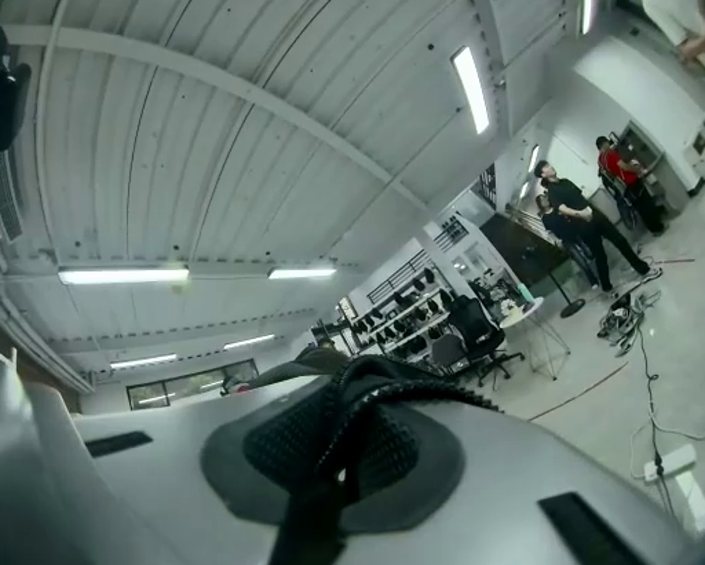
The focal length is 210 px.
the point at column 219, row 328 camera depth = 12.4 feet.
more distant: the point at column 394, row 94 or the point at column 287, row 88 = The point at column 394, row 94.
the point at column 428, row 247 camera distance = 12.7 feet.
